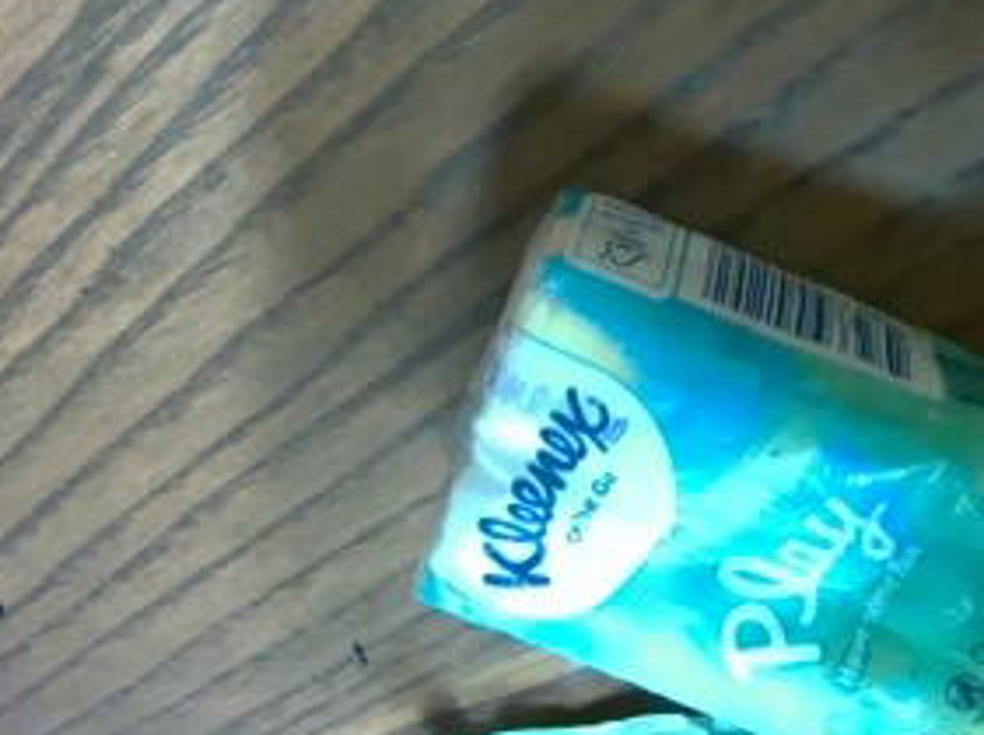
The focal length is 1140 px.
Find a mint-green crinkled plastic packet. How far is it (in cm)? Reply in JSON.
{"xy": [789, 512], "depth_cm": 12.7}
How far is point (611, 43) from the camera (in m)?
0.138
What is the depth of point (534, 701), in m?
0.181
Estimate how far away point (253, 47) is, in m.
0.145
